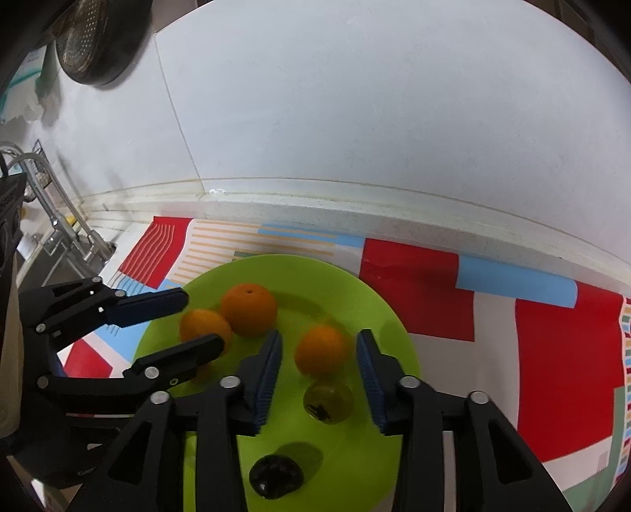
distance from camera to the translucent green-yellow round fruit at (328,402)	4.7 in
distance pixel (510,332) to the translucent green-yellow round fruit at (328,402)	6.3 in
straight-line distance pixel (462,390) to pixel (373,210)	6.2 in
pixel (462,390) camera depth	5.3 in
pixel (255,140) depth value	7.3 in
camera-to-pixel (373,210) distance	7.7 in
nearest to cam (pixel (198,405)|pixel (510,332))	pixel (198,405)
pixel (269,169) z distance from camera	8.1 in
